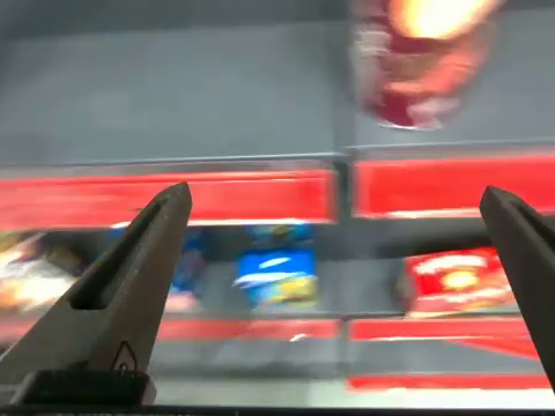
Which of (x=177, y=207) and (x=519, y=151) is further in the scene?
(x=519, y=151)

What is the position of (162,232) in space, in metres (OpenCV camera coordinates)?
(-0.030, 0.007, 0.103)

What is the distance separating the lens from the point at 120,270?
91 millimetres

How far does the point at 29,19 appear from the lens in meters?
0.369

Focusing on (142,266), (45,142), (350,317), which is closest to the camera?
(142,266)

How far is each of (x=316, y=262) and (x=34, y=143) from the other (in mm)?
438

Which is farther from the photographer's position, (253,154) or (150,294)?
(253,154)

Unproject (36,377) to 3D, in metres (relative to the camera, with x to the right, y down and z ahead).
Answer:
(-0.039, 0.027, 0.064)

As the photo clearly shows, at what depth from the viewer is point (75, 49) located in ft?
1.117

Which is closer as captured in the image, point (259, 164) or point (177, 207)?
point (177, 207)

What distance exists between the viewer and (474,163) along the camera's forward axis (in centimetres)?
21.5

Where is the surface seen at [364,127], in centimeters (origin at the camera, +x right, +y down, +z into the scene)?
(5.7, -5.3, 24.2)

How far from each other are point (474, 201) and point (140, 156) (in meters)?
0.230

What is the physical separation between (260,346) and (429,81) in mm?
560

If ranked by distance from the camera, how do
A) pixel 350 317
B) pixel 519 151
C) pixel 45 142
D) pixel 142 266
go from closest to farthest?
pixel 142 266 → pixel 519 151 → pixel 45 142 → pixel 350 317

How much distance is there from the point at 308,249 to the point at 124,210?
284mm

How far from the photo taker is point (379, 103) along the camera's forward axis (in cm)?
22.6

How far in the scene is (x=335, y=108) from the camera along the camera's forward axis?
27.0 cm

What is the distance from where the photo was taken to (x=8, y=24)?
0.368m

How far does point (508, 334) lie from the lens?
0.549 meters

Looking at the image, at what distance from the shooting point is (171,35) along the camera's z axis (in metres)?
0.337

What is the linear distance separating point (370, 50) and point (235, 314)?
19.17 inches

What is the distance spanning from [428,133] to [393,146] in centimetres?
2.4
